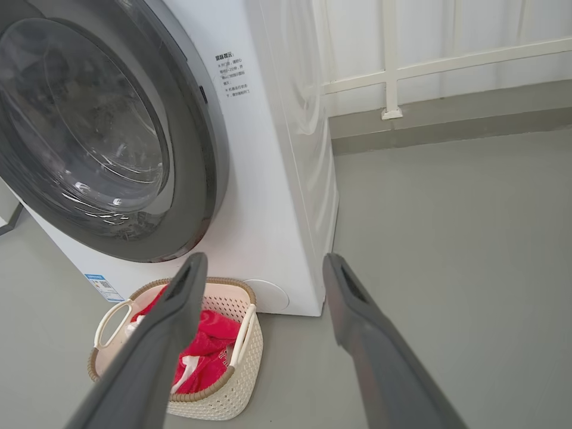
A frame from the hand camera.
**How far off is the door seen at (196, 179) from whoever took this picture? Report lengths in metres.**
0.392

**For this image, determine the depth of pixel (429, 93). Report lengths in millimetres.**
1337

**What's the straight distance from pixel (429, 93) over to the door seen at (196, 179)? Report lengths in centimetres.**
127.9

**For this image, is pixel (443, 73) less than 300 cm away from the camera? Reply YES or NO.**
YES

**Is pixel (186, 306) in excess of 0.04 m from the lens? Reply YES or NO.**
YES

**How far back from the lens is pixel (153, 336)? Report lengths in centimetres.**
6.9

